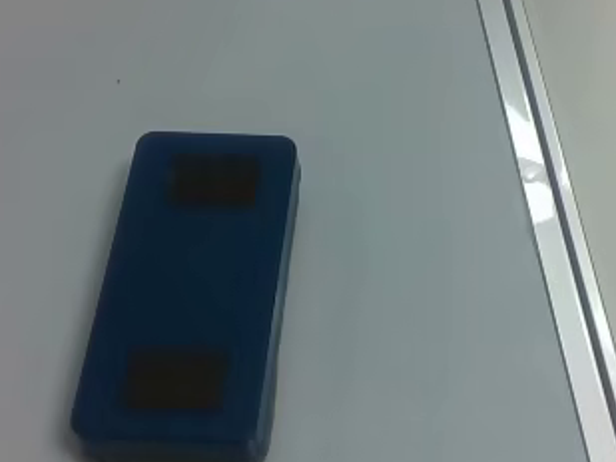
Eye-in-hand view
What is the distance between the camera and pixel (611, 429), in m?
0.361 meters from the camera.

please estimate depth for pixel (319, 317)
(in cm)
I'd say 38.9 centimeters.

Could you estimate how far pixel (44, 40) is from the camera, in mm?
About 455 millimeters from the camera.

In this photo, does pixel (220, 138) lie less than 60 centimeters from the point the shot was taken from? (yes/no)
yes

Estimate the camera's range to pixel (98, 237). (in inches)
That's 16.1 inches.

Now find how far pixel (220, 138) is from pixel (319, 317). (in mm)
About 67 millimeters.

